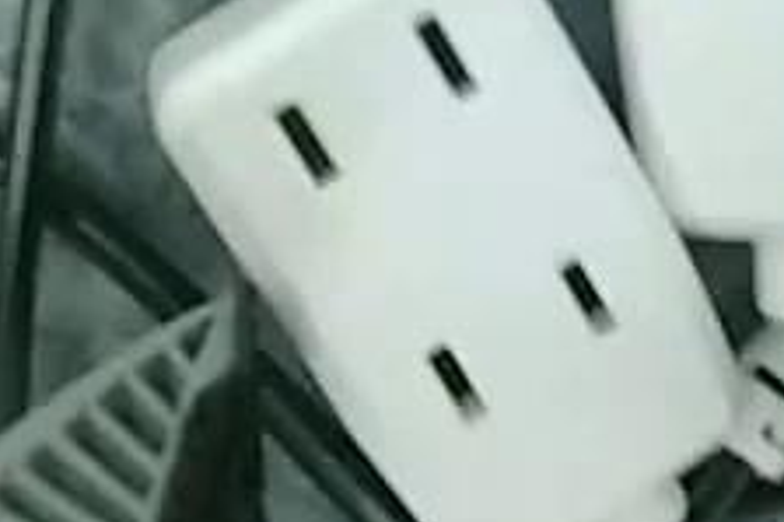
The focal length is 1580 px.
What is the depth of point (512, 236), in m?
0.12
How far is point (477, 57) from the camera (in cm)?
11.7
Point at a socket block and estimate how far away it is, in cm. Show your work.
Position in the image: (425, 232)
Endpoints: (303, 359), (634, 156)
Span in pixels = √((634 - 303)² + (359 - 156)²) = 388 px
True span ≈ 3.0 cm
Distance from the camera = focal length · true span / span in pixels = 1580 · 3.0 / 388 = 12.2 cm
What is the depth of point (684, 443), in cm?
12.6
